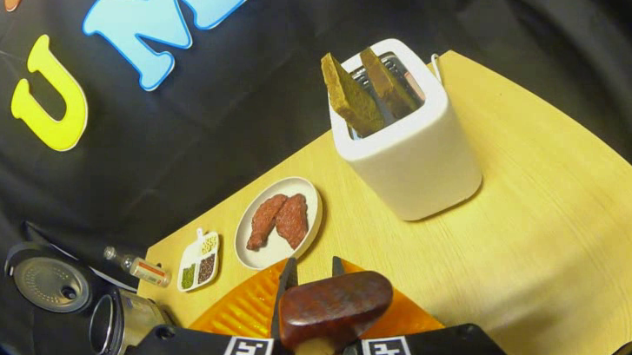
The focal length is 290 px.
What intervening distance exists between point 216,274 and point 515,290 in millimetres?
466

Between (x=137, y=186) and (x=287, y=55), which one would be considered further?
(x=137, y=186)

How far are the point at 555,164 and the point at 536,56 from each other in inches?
20.64

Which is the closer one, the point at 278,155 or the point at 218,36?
the point at 218,36

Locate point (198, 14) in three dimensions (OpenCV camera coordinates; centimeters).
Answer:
(-23.4, -35.7, 42.5)

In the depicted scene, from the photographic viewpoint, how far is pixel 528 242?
19.4 centimetres

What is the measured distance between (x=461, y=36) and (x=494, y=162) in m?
0.482

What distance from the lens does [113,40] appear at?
0.407 metres

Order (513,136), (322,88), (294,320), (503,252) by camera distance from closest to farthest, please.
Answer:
(294,320)
(503,252)
(513,136)
(322,88)

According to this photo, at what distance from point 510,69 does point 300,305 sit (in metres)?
0.778

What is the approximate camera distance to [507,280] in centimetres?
18.7

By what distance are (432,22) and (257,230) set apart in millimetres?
643

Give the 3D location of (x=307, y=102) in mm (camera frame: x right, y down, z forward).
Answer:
(-19, -182, 584)

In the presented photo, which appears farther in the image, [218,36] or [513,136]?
[218,36]

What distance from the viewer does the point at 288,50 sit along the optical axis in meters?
0.511

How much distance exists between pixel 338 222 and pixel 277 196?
0.507 feet

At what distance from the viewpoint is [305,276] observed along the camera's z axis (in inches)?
13.53

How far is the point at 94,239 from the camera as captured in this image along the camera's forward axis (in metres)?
0.785

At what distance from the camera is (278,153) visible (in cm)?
64.7

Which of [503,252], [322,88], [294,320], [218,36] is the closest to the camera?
[294,320]

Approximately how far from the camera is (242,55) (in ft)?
1.634

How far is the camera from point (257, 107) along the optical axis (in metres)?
0.572

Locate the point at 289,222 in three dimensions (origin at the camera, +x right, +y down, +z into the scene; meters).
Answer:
(-0.040, 0.080, 0.427)
